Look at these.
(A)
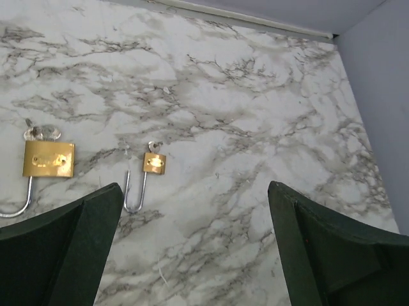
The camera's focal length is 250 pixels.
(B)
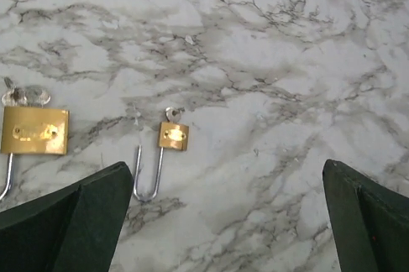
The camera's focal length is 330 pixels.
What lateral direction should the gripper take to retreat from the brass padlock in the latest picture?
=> Right
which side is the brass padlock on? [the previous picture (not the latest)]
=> Left
